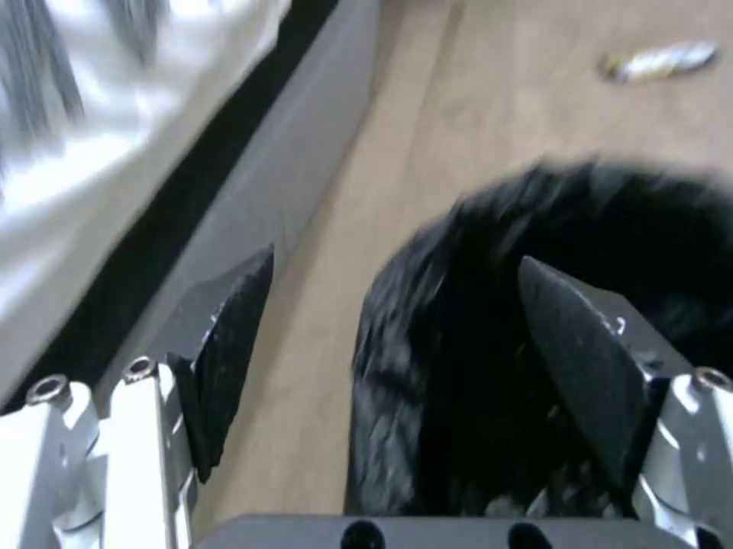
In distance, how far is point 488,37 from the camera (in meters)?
0.997

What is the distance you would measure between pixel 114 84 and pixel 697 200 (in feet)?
1.330

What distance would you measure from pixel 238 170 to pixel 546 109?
2.095ft

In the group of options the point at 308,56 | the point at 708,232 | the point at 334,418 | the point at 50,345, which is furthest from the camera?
the point at 308,56

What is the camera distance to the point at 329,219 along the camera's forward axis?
2.322ft

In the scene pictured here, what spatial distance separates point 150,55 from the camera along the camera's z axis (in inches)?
11.91

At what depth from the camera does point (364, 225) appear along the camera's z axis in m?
0.685

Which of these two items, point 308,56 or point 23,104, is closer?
point 23,104

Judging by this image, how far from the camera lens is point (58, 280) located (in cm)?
26.5

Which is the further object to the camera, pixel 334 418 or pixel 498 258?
pixel 334 418

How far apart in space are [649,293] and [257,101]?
486mm

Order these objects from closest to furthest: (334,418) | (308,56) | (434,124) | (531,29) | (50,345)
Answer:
(50,345)
(334,418)
(308,56)
(434,124)
(531,29)

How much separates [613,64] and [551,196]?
0.764 metres

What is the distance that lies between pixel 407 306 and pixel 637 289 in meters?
0.170

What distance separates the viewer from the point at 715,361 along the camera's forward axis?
23.8 cm

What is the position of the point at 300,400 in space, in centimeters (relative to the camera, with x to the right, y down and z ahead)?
(-9.0, 13.1, 51.5)

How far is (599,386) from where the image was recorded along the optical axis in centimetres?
8.1

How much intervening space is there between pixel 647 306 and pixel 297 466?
15.27 inches

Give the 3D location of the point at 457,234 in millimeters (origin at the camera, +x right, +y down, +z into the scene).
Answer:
(62, -20, 251)

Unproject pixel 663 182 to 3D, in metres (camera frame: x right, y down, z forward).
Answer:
(0.188, -0.044, 0.231)

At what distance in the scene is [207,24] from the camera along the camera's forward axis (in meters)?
0.351

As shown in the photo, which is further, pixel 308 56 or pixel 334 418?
pixel 308 56

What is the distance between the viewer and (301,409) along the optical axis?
507 mm
